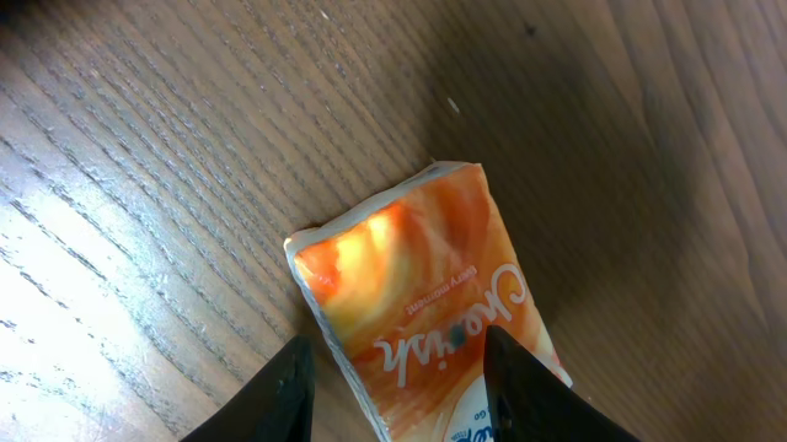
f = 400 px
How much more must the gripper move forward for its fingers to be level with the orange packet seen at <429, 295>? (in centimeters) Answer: 0.7 cm
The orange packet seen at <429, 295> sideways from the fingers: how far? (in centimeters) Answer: 1.0 cm right
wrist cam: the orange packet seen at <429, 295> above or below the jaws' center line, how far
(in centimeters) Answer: 1.6 cm up
